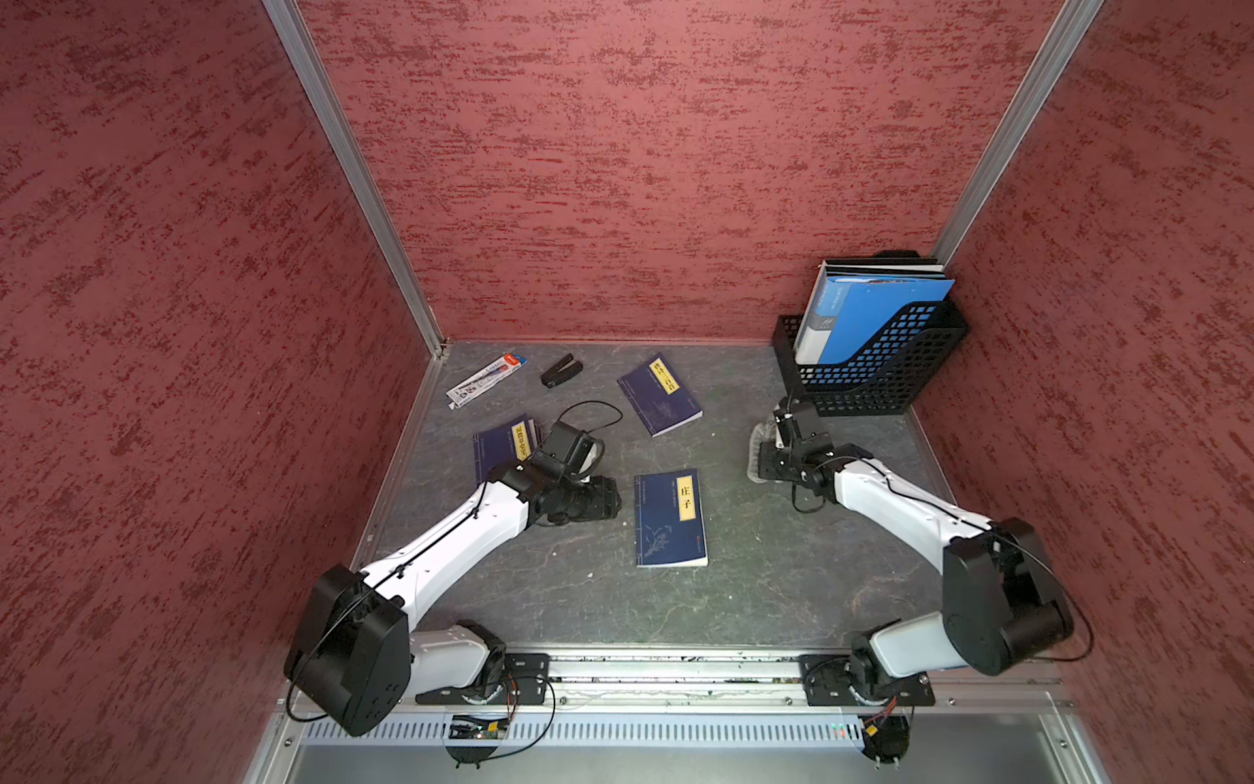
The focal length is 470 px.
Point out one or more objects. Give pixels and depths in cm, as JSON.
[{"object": "blue book Tang poems", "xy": [660, 397], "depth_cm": 111.2}, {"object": "dark folders behind blue", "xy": [883, 262], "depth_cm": 107.1}, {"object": "blue folder", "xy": [846, 319], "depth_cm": 97.2}, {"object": "black stapler", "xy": [569, 366], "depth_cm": 115.9}, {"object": "white red pen package", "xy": [504, 365], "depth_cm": 116.5}, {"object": "black mesh file holder", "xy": [898, 377], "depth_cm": 100.0}]
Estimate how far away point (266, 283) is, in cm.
70.8
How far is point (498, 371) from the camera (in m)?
1.162
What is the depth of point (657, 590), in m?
0.848
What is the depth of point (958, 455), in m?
1.008
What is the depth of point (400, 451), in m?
1.086
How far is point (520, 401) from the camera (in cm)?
111.7
